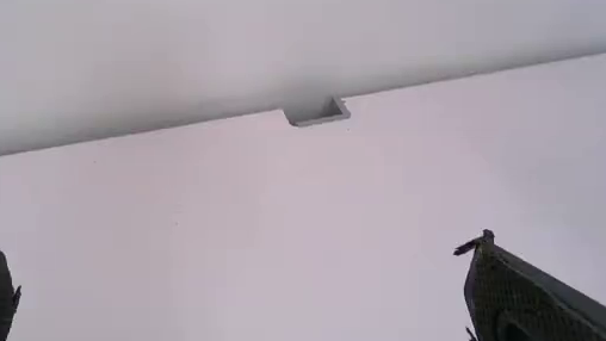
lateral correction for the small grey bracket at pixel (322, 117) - 10 cm to the right.
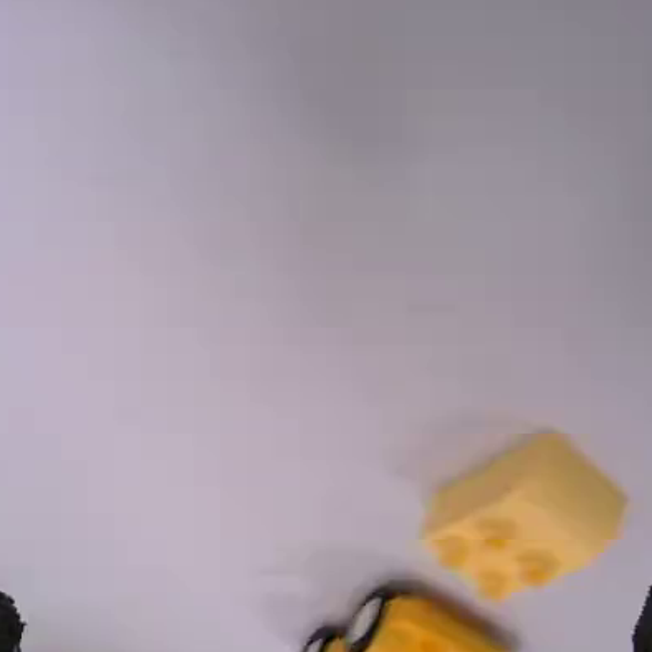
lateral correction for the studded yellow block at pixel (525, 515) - 5 cm to the right.
